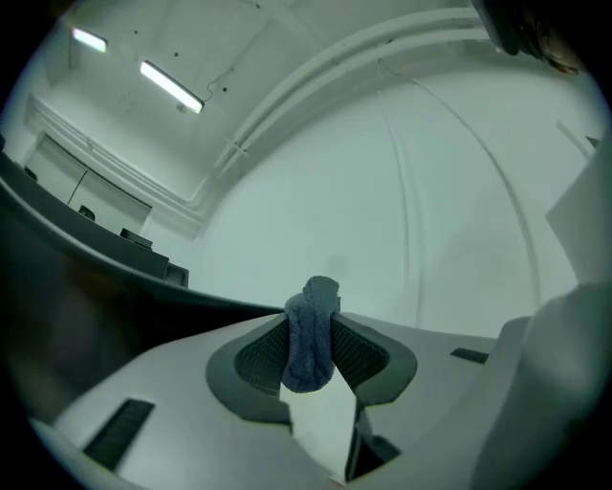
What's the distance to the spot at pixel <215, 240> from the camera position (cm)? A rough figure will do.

That's 147 cm.

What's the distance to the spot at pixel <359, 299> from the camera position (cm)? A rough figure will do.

That's 35 cm.

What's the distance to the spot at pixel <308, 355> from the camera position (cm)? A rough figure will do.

That's 9 cm.

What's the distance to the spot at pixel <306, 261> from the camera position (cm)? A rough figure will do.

That's 52 cm.

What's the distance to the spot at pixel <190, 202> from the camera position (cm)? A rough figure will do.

That's 196 cm.

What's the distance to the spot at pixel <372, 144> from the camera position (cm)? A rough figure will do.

That's 58 cm.

